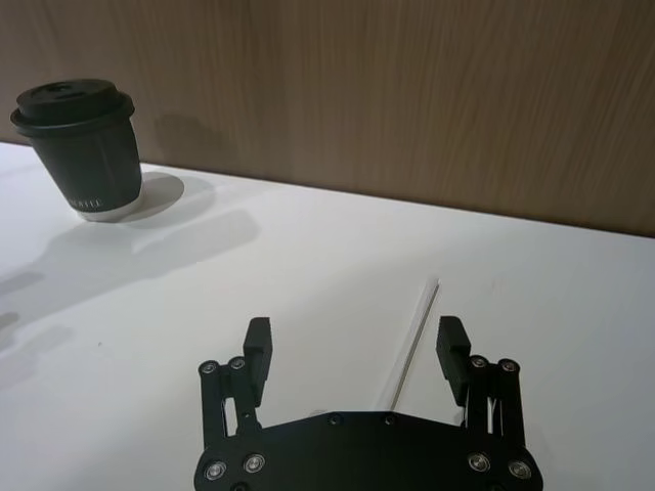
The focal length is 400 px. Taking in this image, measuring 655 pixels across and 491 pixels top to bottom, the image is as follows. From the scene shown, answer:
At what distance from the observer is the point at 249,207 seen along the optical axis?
38.5 cm

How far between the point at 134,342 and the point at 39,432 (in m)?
0.07

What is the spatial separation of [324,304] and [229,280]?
7.6cm

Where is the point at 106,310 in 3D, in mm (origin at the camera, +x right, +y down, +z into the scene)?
(-156, 45, 280)

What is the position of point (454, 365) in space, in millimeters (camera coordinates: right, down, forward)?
(47, 45, 152)

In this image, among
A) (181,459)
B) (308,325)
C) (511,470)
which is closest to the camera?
(511,470)

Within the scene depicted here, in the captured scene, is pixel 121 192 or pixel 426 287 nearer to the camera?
pixel 426 287

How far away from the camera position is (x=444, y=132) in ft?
1.13

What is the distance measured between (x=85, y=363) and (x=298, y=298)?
141mm

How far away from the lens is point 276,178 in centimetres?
42.1

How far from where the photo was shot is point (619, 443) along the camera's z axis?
0.21 metres

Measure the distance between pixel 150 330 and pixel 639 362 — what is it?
0.32 meters

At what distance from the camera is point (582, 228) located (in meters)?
0.37

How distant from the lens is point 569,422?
0.22 m

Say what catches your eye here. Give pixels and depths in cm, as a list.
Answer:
- long thin white straw (415,332): 27.1 cm

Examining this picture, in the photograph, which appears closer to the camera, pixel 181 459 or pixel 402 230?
pixel 181 459

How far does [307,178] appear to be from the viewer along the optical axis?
0.41 m

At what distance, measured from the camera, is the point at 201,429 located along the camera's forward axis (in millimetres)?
217
